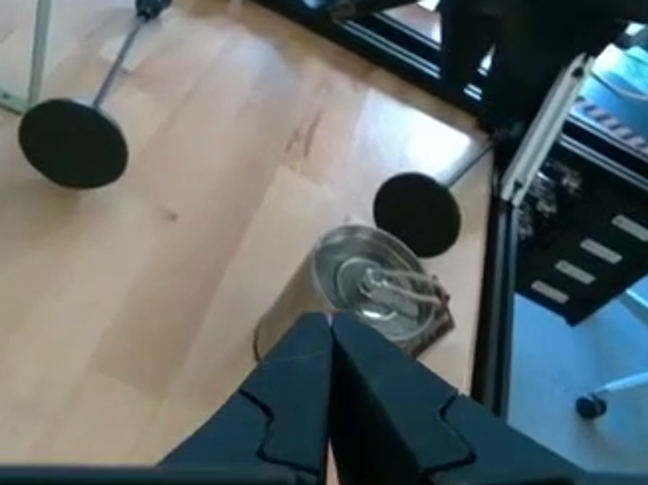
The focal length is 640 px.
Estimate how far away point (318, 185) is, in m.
0.52
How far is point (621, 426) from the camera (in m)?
1.62
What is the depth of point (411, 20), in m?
0.74
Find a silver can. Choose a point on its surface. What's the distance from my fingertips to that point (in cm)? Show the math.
Where the fingertips would meet: at (323, 340), depth ~ 11.0 cm
Silver can: at (361, 278), depth ~ 36.0 cm
Ahead = object depth - fingertip depth = 36.0 - 11.0 = 25.0 cm
Right of the fingertips ~ 4.5 cm
Down from the fingertips ~ 0.9 cm
Straight-line distance = sqrt(ahead**2 + right**2 + down**2) = sqrt(25.0**2 + 4.5**2 + 0.9**2) = 25.4 cm
